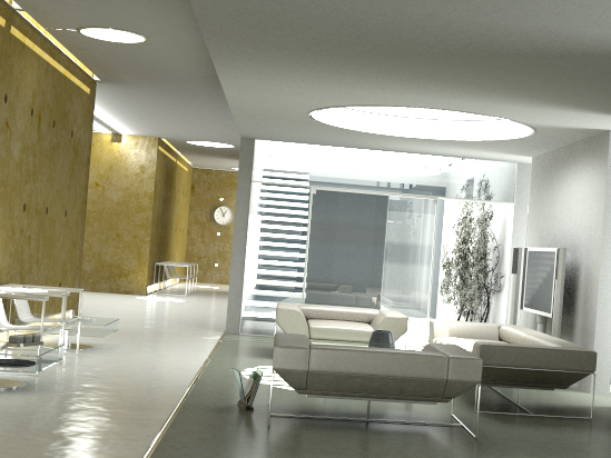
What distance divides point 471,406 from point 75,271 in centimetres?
683

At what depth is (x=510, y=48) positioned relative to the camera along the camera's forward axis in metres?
6.53

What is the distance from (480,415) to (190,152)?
1690 centimetres

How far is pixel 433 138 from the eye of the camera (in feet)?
39.0

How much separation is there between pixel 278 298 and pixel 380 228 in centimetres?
171

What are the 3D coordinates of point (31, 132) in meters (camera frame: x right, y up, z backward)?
(-2.86, 1.01, -10.70)

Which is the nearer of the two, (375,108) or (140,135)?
(375,108)

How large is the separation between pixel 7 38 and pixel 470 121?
523cm

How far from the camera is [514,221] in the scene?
45.3 ft

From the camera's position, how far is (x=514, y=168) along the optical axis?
45.3 feet

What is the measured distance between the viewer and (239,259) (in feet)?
45.0

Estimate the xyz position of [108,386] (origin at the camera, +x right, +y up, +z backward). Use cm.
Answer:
(-161, -129, -827)

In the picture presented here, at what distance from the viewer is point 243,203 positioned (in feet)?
45.0

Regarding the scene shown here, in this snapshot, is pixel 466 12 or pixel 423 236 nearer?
pixel 466 12

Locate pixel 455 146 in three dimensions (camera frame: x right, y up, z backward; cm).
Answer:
(192, 106, -1252)

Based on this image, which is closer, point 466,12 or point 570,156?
point 466,12

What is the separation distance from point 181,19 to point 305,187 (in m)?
4.70

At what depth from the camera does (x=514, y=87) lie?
7.96 meters

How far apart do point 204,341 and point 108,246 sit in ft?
29.4

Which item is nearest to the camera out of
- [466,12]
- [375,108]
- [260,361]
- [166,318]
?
[466,12]

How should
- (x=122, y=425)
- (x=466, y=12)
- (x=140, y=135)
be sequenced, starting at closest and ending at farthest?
(x=466, y=12), (x=122, y=425), (x=140, y=135)

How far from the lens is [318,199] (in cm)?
1371

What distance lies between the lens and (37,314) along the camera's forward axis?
1118cm
